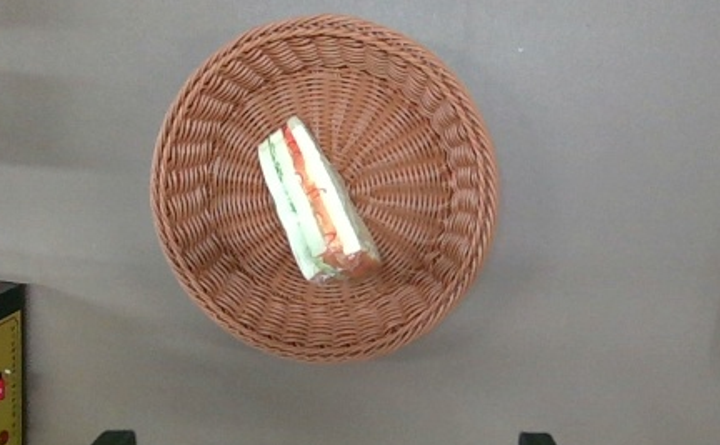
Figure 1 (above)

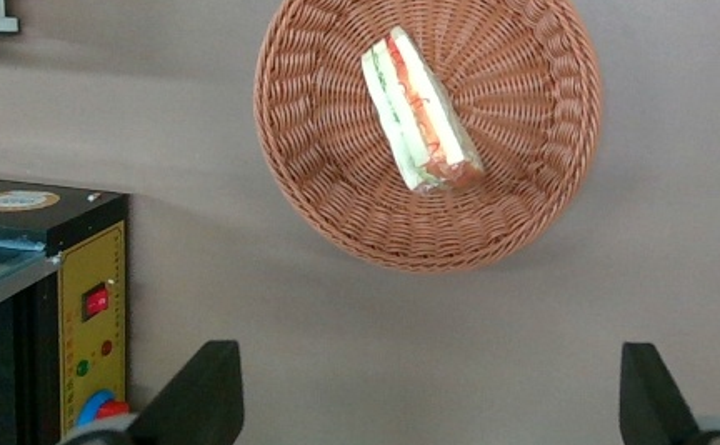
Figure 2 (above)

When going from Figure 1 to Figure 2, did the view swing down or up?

down

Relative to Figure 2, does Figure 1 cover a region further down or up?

up

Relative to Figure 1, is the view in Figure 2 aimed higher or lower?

lower

